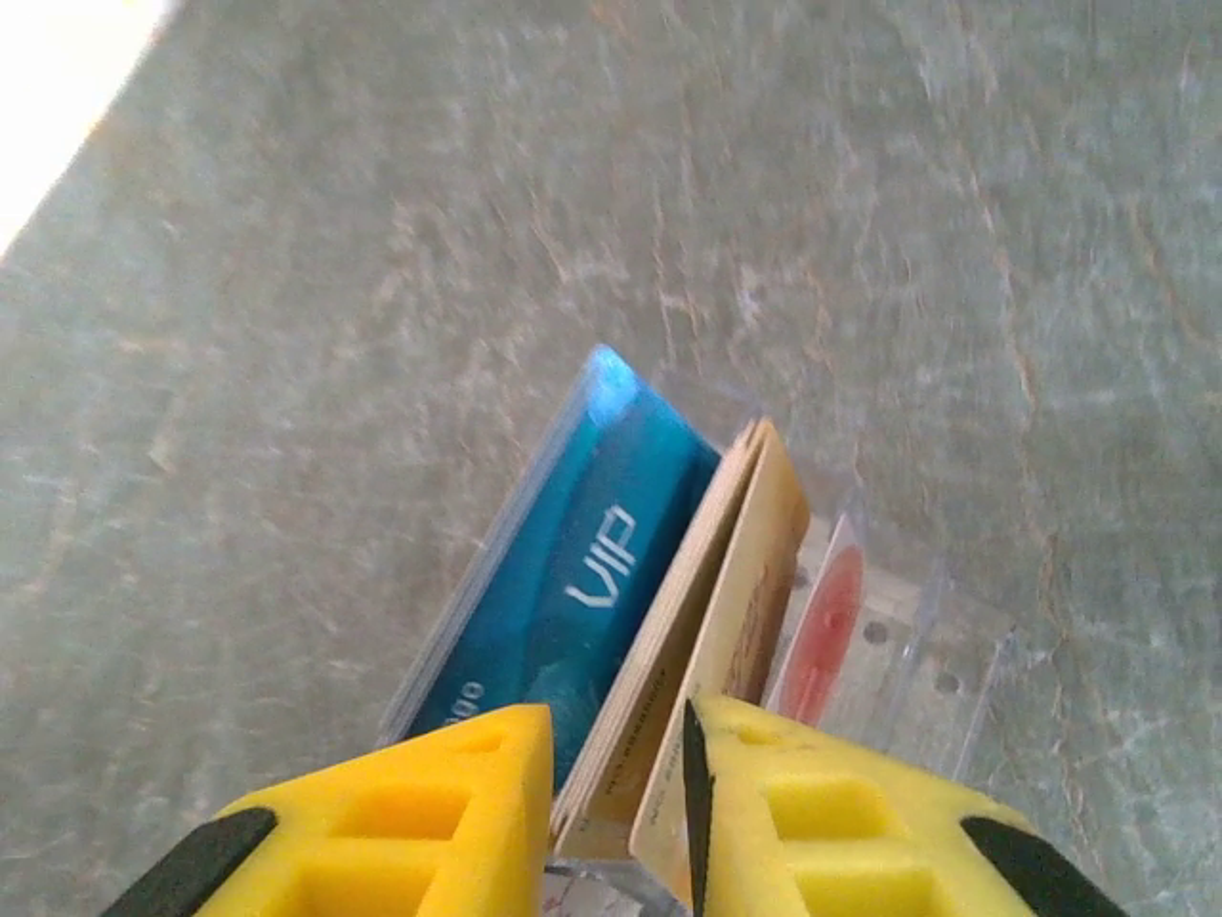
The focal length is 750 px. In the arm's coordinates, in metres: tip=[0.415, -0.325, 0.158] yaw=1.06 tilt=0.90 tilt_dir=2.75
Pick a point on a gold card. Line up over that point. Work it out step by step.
Gold card: pixel (736, 574)
Spot straight below the gripper: (659, 762)
Offset right in the image ~ 0.018 m
Offset up in the image ~ 0.034 m
Image right, in the arm's axes = (cos(yaw), sin(yaw)) = (cos(1.06), sin(1.06)) = (0.489, 0.872)
Image up, in the arm's axes = (-sin(yaw), cos(yaw)) = (-0.872, 0.489)
Move = offset right * image right + offset up * image up = 0.018 * (0.489, 0.872) + 0.034 * (-0.872, 0.489) = (-0.021, 0.032) m
Target = tip + move = (0.415, -0.325) + (-0.021, 0.032) = (0.394, -0.293) m
Distance to move = sqrt((-0.021)**2 + 0.032**2) = 0.038 m
Already lined up (within 0.02 m)? 0.038 >= 0.02, so no
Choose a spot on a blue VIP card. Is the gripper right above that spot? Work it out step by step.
Blue VIP card: pixel (592, 554)
Spot straight below the gripper: (659, 762)
Offset right in the image ~ -0.010 m
Offset up in the image ~ 0.039 m
Image right, in the arm's axes = (cos(yaw), sin(yaw)) = (cos(1.06), sin(1.06)) = (0.489, 0.872)
Image up, in the arm's axes = (-sin(yaw), cos(yaw)) = (-0.872, 0.489)
Move = offset right * image right + offset up * image up = -0.010 * (0.489, 0.872) + 0.039 * (-0.872, 0.489) = (-0.039, 0.010) m
Target = tip + move = (0.415, -0.325) + (-0.039, 0.010) = (0.376, -0.315) m
Distance to move = sqrt((-0.039)**2 + 0.010**2) = 0.040 m
Lined up (within 0.02 m)? 0.040 >= 0.02, so no
